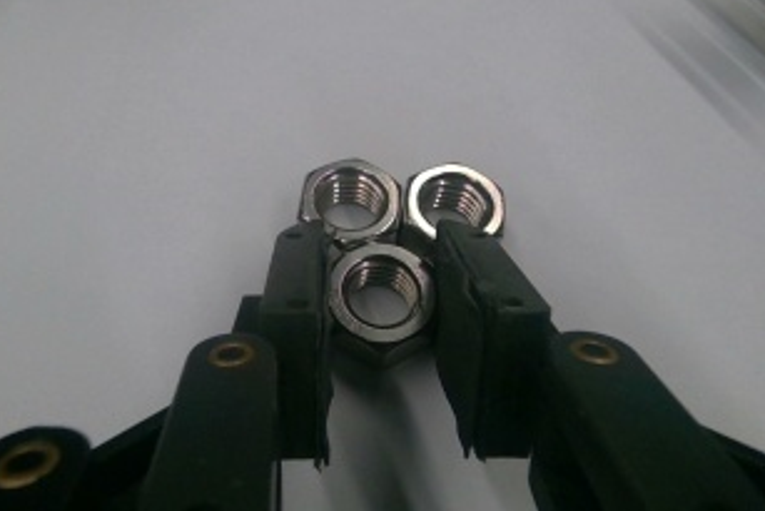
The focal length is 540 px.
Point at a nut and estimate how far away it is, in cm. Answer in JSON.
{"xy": [350, 183], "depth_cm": 10.5}
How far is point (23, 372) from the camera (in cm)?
10.5
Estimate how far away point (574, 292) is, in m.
0.115
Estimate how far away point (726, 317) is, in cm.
11.3
